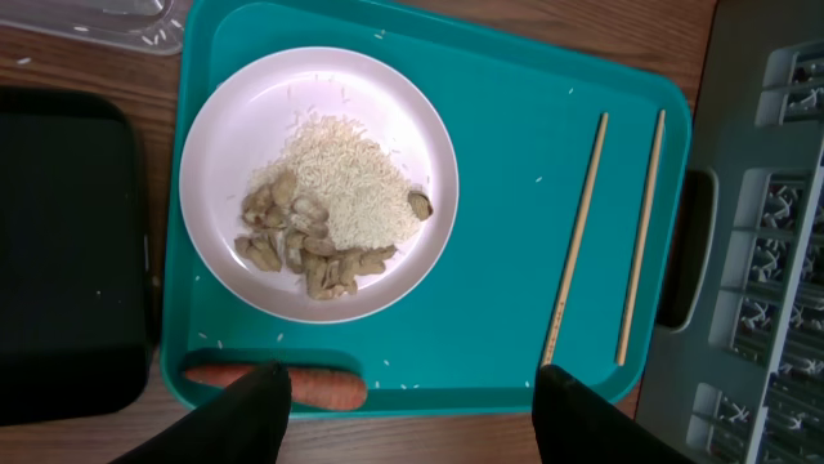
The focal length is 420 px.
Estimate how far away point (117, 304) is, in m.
0.273
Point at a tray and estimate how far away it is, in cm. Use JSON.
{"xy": [444, 352], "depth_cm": 34.8}
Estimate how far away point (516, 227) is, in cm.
35.0
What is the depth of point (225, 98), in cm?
25.9
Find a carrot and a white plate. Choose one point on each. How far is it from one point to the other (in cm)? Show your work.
Carrot: pixel (327, 388), depth: about 30.2 cm
White plate: pixel (325, 81), depth: about 28.4 cm
Gap across the image: about 21.6 cm
Depth gap = 30.2 - 28.4 = 1.8 cm
Distance = sqrt(gap across the image^2 + depth gap^2) = sqrt(21.6^2 + 1.8^2) = 21.7 cm
